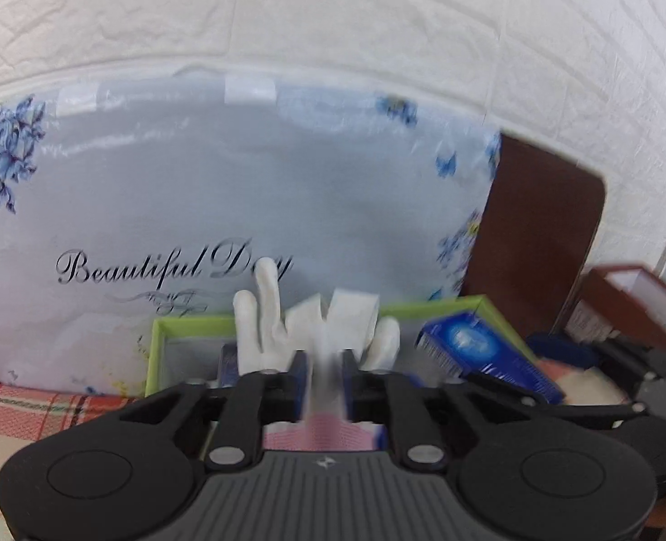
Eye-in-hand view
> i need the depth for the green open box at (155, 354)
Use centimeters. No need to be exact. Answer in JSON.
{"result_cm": 19}
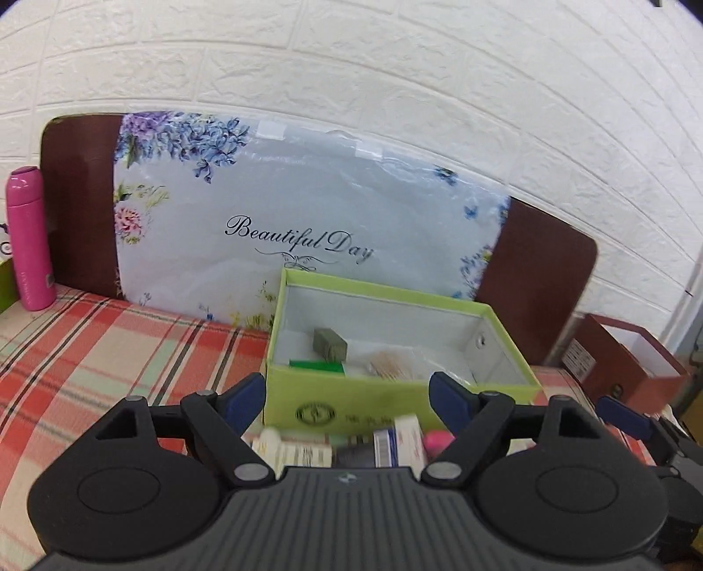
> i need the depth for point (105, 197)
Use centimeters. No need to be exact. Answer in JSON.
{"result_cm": 31}
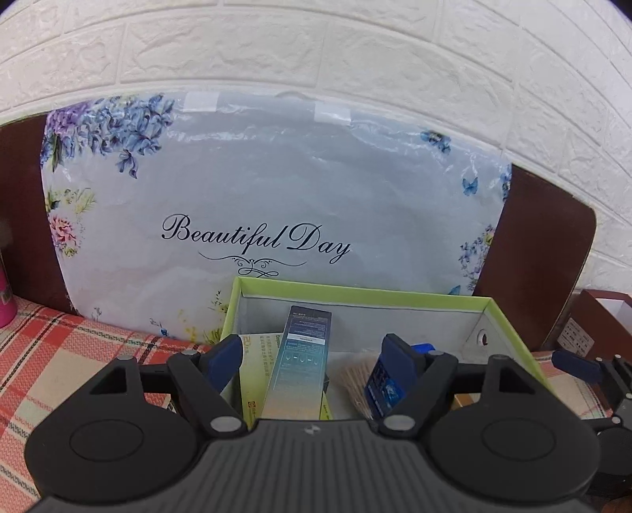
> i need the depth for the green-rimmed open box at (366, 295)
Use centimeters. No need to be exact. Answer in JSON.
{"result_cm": 27}
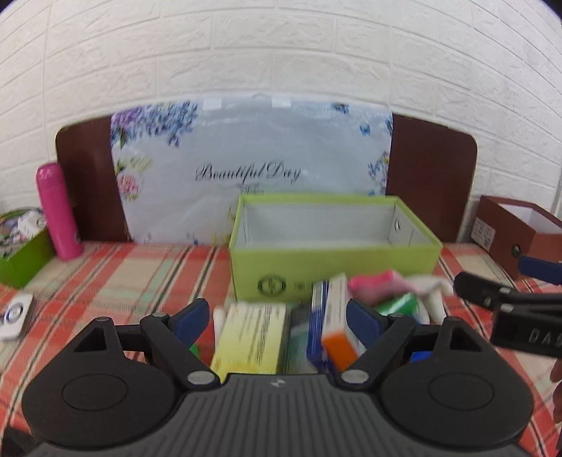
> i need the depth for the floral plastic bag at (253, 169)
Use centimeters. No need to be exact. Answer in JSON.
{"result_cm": 40}
